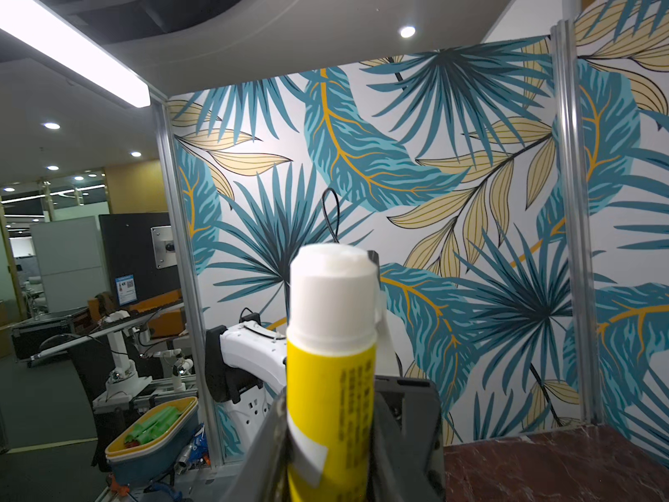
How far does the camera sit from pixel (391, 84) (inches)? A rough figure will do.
27 inches
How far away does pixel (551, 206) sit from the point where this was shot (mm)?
741 millimetres
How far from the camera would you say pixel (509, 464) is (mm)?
668 millimetres
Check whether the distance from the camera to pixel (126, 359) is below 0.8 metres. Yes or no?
No
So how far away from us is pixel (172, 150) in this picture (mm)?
685 millimetres
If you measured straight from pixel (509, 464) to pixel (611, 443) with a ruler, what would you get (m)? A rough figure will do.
0.25 metres
